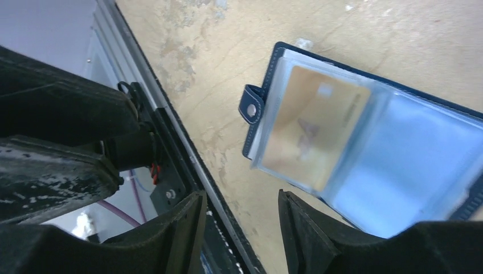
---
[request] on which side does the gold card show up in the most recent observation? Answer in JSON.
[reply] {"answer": "right"}
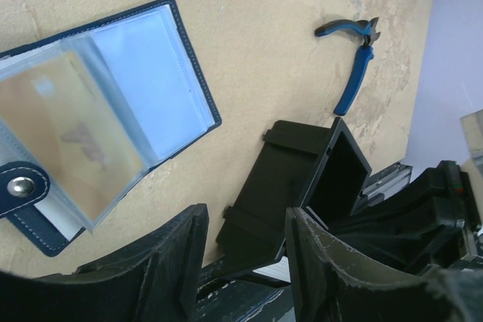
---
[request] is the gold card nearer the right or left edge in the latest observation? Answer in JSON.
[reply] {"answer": "left"}
